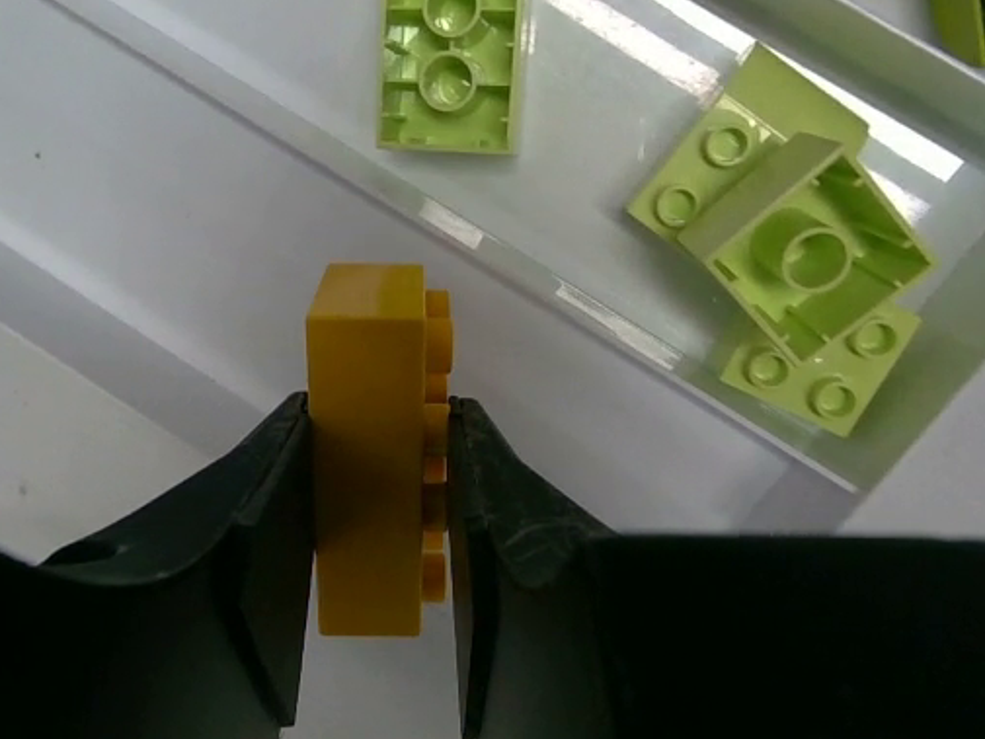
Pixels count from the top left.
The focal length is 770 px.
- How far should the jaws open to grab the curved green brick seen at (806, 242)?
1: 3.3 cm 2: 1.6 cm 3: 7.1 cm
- 1: 3.3 cm
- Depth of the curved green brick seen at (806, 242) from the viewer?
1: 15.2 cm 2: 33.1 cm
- 1: 15.2 cm
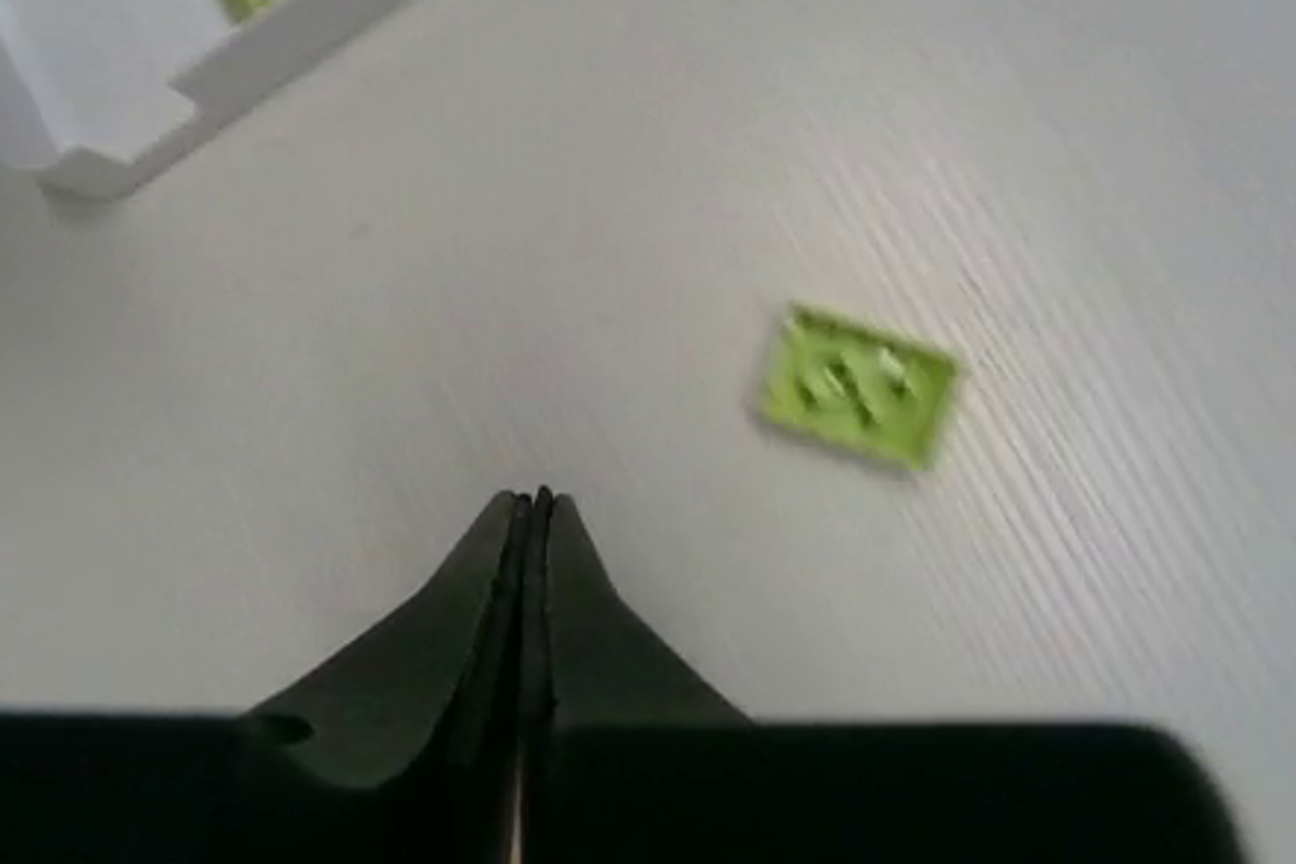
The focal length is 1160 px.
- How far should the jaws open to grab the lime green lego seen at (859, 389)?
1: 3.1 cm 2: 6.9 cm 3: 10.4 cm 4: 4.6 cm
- 1: 3.1 cm
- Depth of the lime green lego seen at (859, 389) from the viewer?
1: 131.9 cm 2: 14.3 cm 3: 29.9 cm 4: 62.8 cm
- 3: 29.9 cm
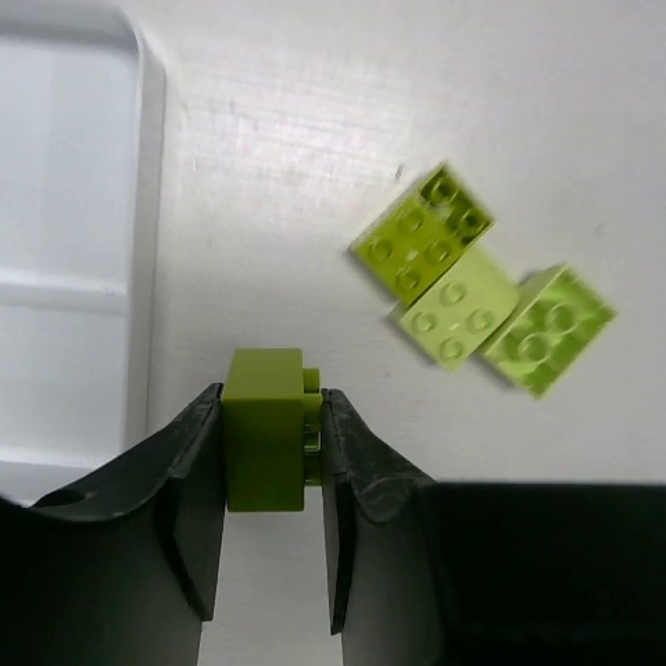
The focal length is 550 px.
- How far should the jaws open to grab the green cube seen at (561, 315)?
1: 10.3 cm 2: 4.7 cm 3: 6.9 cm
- 2: 4.7 cm
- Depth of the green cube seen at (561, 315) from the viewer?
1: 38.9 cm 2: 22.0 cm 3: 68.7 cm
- 2: 22.0 cm
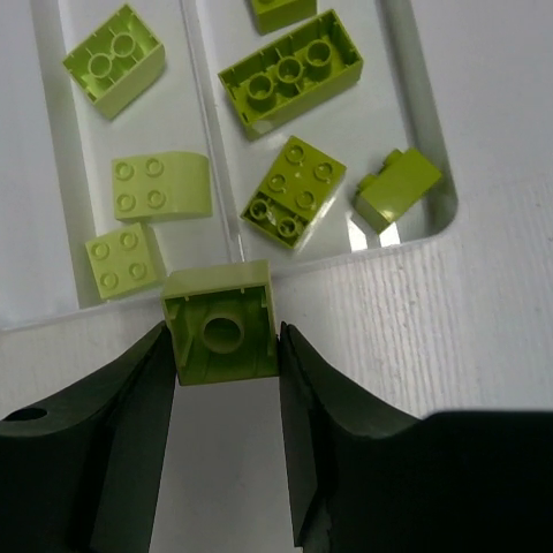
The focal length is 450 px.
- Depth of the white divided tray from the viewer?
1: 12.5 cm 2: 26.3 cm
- 2: 26.3 cm
